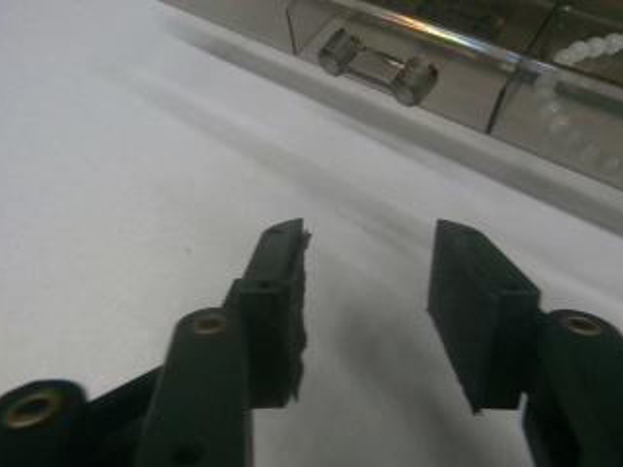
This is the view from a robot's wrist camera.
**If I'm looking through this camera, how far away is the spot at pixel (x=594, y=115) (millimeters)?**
99 mm

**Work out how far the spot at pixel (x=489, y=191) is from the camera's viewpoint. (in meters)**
0.152 m

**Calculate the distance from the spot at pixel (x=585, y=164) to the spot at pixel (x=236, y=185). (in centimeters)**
11.5 cm

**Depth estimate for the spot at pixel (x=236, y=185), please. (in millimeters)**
163 mm

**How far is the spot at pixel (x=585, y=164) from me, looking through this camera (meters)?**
0.113 m

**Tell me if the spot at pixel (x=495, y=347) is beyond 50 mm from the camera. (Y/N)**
Y

